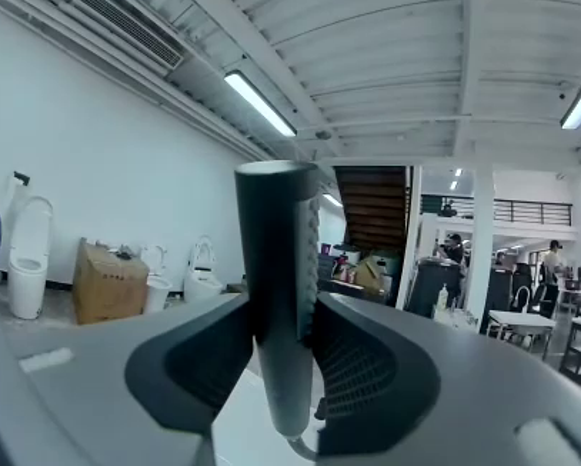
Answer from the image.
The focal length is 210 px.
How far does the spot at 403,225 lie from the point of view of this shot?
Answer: roughly 4.12 m
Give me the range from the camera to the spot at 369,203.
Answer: roughly 4.19 m
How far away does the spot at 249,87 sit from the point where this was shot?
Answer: roughly 1.73 m
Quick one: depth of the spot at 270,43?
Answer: roughly 1.49 m
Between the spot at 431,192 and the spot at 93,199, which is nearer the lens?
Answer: the spot at 93,199
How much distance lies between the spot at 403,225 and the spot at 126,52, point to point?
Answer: roughly 5.08 m
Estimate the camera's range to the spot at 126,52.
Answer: roughly 1.36 m
